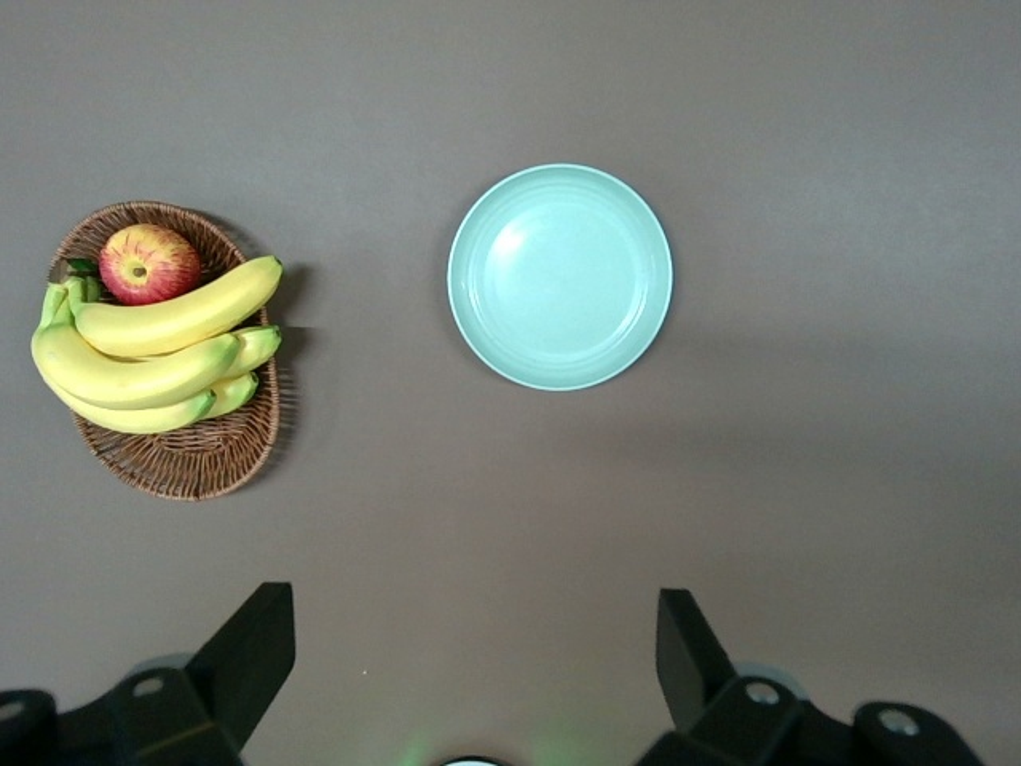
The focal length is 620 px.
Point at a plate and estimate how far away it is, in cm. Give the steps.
Location: (559, 272)
Edge pixels: (560, 165), (560, 390)
Size in pixels = 390 - 165 = 225 px
Physical size ≈ 19.8 cm
Distance = focal length × physical size / size in pixels = 620 × 19.8 / 225 = 54.6 cm
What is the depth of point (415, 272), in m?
0.57
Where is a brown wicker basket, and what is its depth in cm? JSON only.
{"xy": [200, 461], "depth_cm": 60.9}
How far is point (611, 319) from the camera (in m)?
0.57
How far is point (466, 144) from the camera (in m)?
0.55
